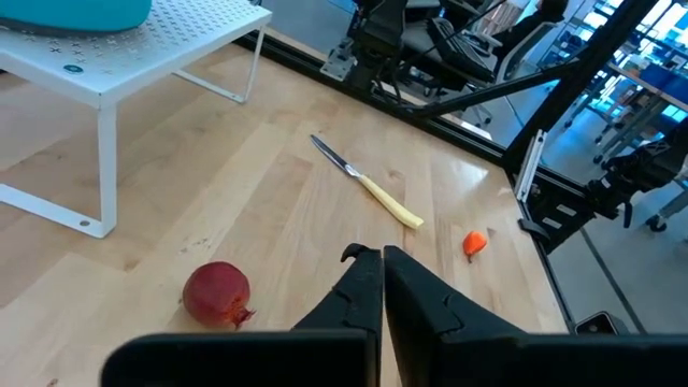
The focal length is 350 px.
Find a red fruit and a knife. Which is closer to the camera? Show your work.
Red fruit: pixel (216, 295), depth ≈ 24.2 cm
Knife: pixel (402, 214), depth ≈ 45.5 cm
Compare the depths: 24.2 < 45.5
Closer to the camera: red fruit
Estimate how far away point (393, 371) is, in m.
0.293
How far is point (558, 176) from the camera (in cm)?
79.1
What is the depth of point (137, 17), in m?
0.250
